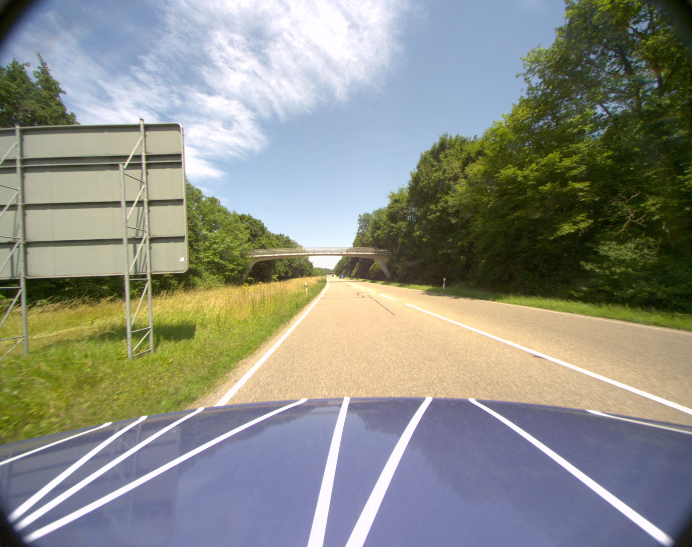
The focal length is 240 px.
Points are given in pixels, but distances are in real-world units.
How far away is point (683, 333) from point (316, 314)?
10.4 metres

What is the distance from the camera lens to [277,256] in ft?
155

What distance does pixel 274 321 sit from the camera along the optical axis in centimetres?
865

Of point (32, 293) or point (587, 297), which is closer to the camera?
point (587, 297)

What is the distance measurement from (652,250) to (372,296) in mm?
12968

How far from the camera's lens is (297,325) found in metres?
8.09

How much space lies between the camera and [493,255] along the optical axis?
60.6 ft

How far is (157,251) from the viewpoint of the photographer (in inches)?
199

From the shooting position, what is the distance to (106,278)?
5.05 metres

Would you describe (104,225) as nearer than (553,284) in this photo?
Yes

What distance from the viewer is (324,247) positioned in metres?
47.8

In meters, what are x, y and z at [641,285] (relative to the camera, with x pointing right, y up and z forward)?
(10.51, -0.34, 8.69)

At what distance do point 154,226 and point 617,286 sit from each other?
1590 cm

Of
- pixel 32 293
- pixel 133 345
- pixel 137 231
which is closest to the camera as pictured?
pixel 137 231

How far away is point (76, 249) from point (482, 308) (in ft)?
44.1

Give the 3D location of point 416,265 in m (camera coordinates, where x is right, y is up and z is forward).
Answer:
(9.52, 1.44, 33.48)

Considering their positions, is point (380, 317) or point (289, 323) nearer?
point (289, 323)

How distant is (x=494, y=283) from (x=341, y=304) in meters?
14.1

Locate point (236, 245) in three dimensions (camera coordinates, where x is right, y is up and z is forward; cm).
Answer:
(-1675, 471, 3680)

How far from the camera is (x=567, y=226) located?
10.9 metres

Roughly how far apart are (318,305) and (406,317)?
5.53 metres

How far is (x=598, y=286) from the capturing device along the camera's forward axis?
10552 mm

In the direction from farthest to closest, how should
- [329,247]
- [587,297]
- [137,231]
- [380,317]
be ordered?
[329,247] > [587,297] > [380,317] > [137,231]
